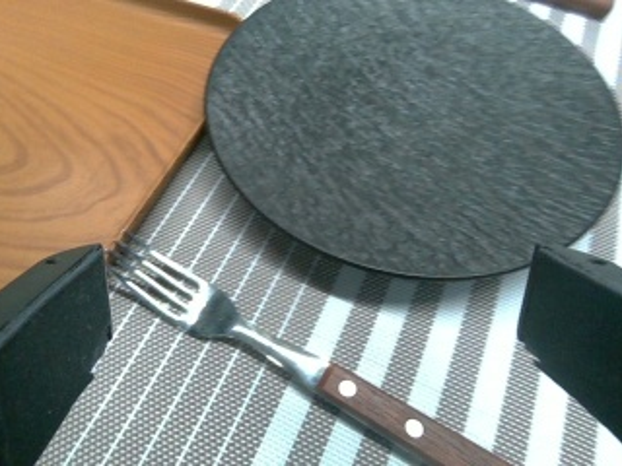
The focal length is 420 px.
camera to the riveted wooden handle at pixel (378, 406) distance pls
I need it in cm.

~16.0 cm.

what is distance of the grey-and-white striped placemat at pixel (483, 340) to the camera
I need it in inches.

~7.4 in.

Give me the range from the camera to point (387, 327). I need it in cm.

~18.6 cm.

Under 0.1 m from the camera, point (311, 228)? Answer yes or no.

No.

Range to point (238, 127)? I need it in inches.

~8.2 in.

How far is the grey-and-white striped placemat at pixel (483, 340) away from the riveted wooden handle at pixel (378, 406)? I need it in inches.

~2.3 in.

